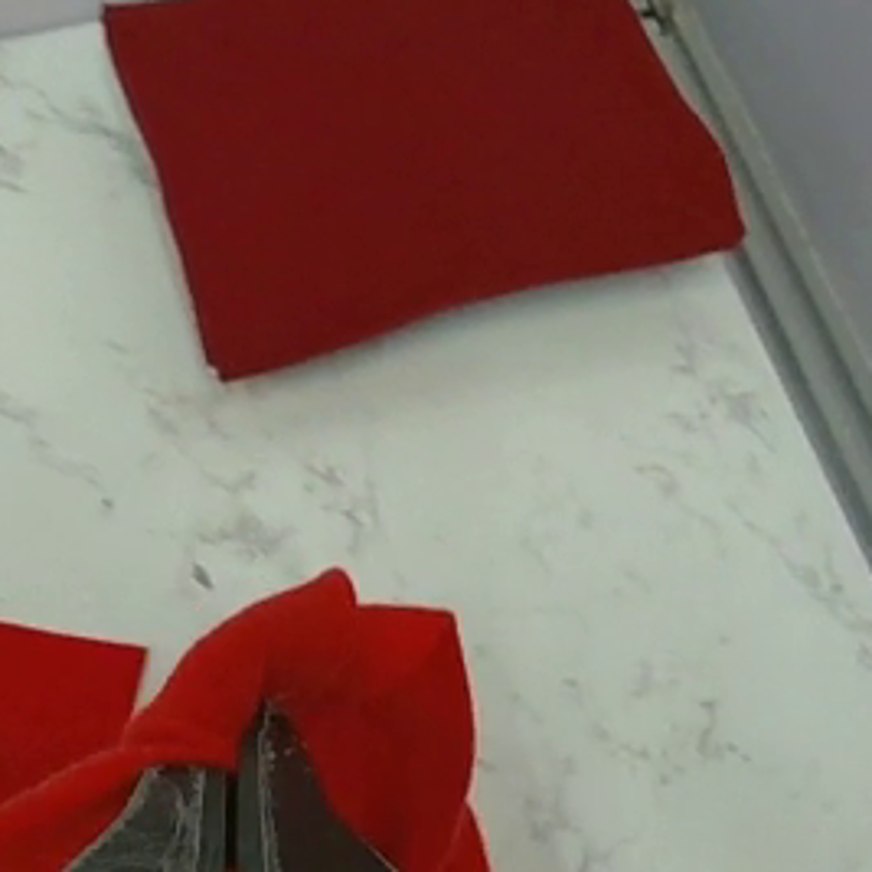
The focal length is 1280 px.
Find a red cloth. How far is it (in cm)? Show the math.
Position in the image: (403, 135)
Opposite edges: (163, 196), (658, 62)
Apparent size = √((658 − 163)² + (196 − 62)²) = 513 px
True size ≈ 23.7 cm
Distance from the camera = focal length × true size / apparent size = 1280 × 23.7 / 513 = 59.1 cm
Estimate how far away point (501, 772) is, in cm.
51.2
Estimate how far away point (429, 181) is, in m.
0.57
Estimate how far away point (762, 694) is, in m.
0.52
